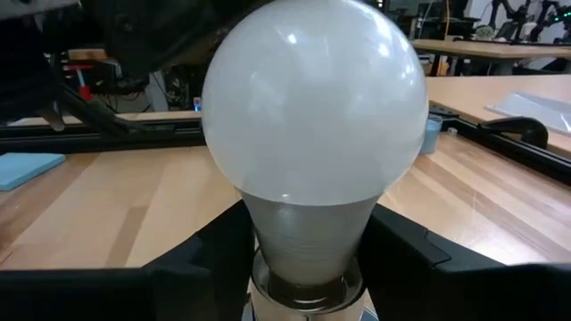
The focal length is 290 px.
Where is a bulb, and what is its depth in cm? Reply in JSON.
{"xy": [316, 102], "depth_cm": 5.3}
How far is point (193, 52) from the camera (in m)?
0.09
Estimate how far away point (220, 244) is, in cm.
6.8
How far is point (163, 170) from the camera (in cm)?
33.0
